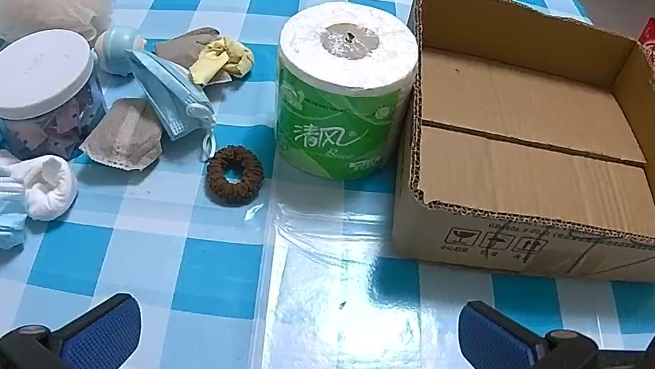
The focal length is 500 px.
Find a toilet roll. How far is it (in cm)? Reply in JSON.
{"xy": [345, 60], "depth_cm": 32.4}
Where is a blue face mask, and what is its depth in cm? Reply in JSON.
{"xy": [183, 108], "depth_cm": 37.8}
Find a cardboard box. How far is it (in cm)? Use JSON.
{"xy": [545, 159], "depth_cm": 39.8}
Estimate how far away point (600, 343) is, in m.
0.312
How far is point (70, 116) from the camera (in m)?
0.360
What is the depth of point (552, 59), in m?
0.463
